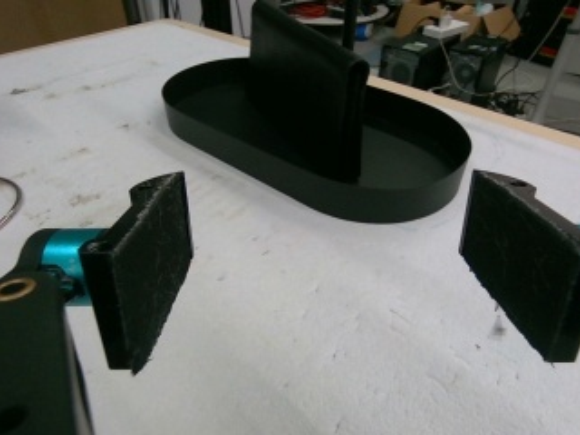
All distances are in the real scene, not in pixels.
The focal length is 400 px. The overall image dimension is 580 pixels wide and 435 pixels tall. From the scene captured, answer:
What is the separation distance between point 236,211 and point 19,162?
20.0 cm

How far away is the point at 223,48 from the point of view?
57.0cm

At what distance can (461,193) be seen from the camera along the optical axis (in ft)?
0.98

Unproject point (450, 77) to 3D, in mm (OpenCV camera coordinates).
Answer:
(666, -583, 1618)

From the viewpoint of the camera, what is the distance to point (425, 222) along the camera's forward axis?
27.2cm

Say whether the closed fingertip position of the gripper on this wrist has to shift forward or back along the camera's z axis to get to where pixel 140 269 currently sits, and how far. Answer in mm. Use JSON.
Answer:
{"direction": "back", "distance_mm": 33}

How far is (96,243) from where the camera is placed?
2.90 inches

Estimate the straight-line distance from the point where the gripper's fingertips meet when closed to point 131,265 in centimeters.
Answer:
5.5

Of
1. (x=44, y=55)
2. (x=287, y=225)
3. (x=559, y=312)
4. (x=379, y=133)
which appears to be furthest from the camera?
(x=44, y=55)

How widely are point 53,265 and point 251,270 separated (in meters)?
0.16

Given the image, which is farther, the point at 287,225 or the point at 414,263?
the point at 287,225

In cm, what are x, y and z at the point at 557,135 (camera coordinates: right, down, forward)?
(25.6, -7.9, 37.1)

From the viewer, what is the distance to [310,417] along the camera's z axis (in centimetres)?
17.1

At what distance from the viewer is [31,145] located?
35.1 centimetres

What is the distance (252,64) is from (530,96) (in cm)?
193.7

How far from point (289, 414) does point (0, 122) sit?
399 mm

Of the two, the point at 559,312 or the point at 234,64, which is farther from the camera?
the point at 234,64

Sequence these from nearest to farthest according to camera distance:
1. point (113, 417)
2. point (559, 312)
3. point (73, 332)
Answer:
point (559, 312), point (113, 417), point (73, 332)

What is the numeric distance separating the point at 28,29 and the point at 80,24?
0.654 ft

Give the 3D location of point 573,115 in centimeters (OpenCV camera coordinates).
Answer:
(133.1, -48.1, 181.6)

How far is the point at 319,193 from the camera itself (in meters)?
0.27

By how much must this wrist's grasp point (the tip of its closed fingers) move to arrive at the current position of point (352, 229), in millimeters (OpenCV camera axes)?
(32, 2, 153)

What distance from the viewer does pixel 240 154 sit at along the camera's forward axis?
0.31 meters

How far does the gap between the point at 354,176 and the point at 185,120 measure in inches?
5.97

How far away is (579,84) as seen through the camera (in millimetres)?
2089

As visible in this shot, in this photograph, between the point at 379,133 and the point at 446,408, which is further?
the point at 379,133

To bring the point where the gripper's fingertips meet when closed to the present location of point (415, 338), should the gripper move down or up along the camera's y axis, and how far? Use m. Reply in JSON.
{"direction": "down", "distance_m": 0.055}
